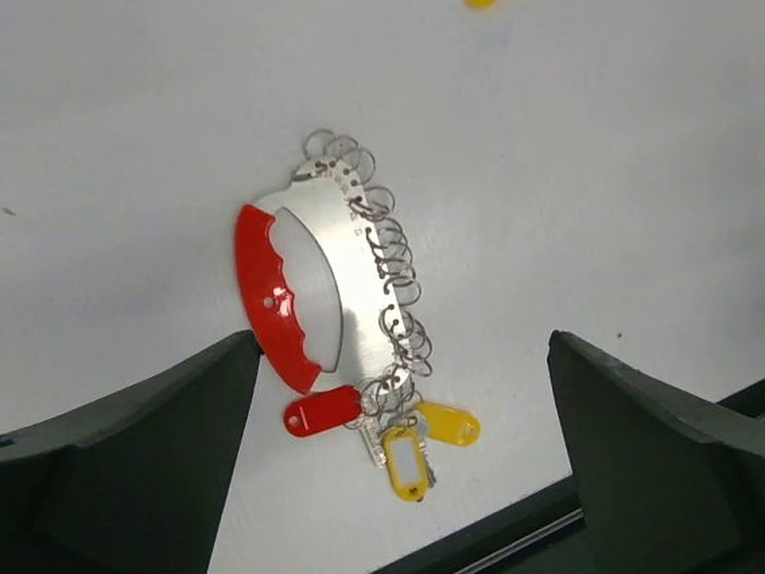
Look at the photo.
Someone told to hand over the right one of the red tag seen at (318, 412) and the yellow-tagged key seen at (450, 426), as seen in this photo, gives the red tag seen at (318, 412). Was that wrong?
A: no
B: yes
B
Looking from the camera, where would a wedge on the yellow-tagged key seen at (450, 426) stop it from drifting sideways into the red tag seen at (318, 412), right or left?
A: left
B: right
A
